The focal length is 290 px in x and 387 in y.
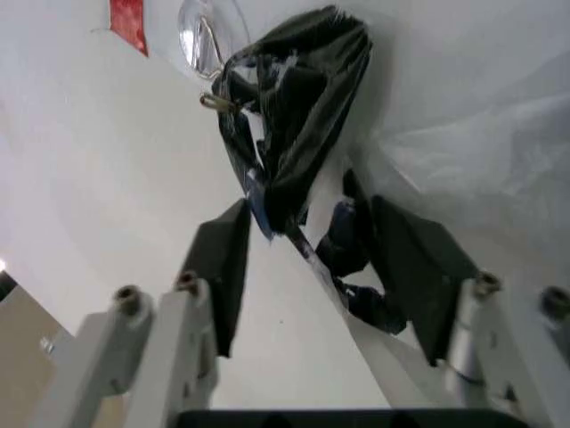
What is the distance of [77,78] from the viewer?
197 mm

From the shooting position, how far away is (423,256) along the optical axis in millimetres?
91

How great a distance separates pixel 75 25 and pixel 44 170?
0.19 metres

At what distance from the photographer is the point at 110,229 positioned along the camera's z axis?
0.959ft

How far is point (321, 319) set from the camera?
194 millimetres

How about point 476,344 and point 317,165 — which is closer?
point 476,344

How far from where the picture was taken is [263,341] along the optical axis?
9.78 inches

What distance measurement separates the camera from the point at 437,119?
0.341 feet

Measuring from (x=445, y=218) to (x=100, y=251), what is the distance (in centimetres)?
35.4

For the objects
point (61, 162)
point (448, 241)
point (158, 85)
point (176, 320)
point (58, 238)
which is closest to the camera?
point (176, 320)

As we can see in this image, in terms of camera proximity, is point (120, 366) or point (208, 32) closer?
point (120, 366)

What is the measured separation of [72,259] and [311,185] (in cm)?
43.2

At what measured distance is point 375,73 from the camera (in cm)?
10.7

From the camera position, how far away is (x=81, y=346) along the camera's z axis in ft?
0.22

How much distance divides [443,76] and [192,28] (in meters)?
0.10

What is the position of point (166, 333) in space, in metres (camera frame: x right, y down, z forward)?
(-0.027, 0.021, 0.068)

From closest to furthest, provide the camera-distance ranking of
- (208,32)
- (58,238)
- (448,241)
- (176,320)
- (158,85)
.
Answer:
(176,320) → (448,241) → (208,32) → (158,85) → (58,238)

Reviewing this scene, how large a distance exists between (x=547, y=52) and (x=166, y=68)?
0.517ft

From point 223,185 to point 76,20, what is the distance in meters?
0.11

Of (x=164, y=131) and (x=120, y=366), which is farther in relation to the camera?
(x=164, y=131)

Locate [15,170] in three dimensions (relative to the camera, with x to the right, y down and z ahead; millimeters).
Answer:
(-314, -38, 341)

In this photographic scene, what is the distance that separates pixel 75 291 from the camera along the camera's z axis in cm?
49.0

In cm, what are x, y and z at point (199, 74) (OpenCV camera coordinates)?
(-3.9, -5.1, 14.0)
